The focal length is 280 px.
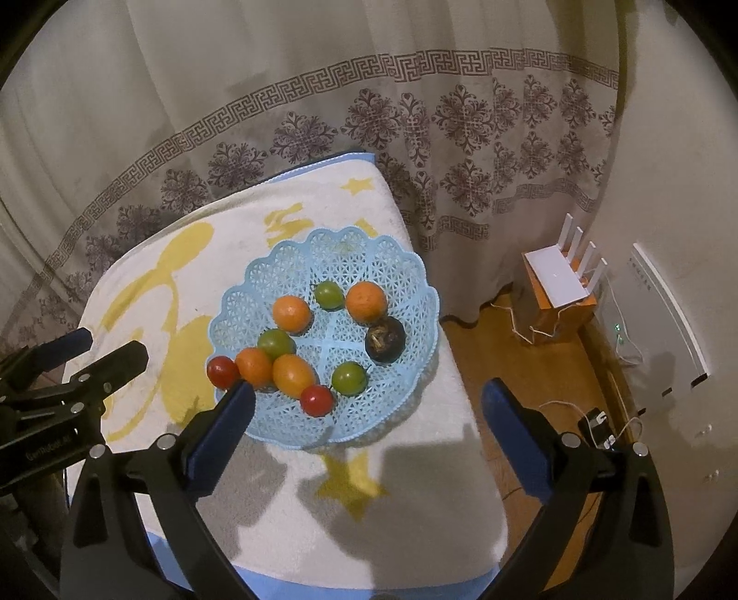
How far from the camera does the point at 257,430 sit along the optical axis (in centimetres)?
18.6

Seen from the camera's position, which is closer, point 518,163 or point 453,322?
point 518,163

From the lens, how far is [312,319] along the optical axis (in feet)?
0.953

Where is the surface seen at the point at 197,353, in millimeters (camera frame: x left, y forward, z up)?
(216, 312, -66)

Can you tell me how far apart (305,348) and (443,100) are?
1.610ft

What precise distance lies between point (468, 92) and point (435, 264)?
0.451m

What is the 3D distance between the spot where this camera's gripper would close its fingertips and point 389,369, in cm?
10.9

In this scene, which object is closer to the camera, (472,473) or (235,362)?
(472,473)

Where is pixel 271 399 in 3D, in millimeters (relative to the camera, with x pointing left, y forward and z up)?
(85, 234, -87)

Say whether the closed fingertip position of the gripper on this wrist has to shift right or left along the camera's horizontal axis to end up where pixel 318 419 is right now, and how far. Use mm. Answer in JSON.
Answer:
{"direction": "left", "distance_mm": 40}

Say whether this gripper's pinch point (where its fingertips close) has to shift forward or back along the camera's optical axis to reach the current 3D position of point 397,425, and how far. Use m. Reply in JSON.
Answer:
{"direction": "forward", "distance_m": 0.086}

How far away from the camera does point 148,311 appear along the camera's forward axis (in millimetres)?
387

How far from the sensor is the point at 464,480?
0.177 m

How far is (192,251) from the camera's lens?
0.441 meters

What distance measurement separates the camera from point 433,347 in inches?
7.42

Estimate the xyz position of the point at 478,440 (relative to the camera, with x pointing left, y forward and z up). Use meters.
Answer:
(-0.091, 0.198, -0.113)

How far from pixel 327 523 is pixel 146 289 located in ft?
1.640

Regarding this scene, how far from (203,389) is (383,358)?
21.7cm

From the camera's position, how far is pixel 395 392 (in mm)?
201

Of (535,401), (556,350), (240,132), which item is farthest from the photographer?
(556,350)

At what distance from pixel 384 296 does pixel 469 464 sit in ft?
0.543

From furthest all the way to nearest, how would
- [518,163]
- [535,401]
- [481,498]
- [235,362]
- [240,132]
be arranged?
[535,401], [518,163], [240,132], [235,362], [481,498]

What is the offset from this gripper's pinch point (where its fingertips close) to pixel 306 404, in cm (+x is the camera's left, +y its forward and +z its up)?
(4.8, 8.2, -4.5)

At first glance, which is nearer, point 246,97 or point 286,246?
point 286,246

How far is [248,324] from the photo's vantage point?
27.8cm

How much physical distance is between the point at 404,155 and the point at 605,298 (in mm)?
729

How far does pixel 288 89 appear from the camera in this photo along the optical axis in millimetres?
402
